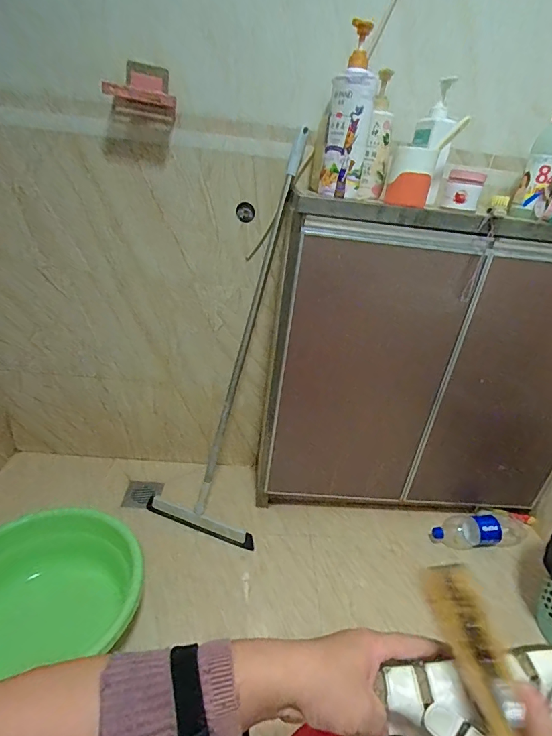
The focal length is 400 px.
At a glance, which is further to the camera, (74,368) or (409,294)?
(74,368)

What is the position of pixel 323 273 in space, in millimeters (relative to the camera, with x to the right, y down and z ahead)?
(96, -188, 792)

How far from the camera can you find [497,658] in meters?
0.309

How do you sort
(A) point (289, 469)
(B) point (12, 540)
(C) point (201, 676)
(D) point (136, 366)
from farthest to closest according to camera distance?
(D) point (136, 366) > (A) point (289, 469) > (B) point (12, 540) > (C) point (201, 676)

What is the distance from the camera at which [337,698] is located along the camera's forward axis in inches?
11.62

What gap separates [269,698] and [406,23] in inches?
41.59

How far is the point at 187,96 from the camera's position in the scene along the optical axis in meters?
0.810

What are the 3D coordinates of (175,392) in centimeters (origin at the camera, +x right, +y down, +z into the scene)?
(-29.4, 7.1, 115.8)

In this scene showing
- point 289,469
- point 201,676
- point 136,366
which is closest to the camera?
point 201,676

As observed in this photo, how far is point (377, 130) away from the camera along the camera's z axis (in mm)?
759

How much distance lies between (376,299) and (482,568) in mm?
709

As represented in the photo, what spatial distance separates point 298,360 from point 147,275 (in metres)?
0.439

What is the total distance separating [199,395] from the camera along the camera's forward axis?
1162mm

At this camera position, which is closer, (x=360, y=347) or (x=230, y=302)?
(x=360, y=347)

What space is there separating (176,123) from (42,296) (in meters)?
0.511

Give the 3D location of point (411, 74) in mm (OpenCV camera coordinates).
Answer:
(280, -607, 821)

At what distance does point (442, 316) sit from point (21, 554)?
101.3 centimetres

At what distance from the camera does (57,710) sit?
0.267 meters

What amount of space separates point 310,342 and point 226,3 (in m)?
0.667

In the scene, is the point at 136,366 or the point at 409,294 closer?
the point at 409,294

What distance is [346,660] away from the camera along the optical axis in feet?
1.043

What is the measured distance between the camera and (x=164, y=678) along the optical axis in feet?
0.927

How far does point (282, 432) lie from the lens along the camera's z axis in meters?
0.980
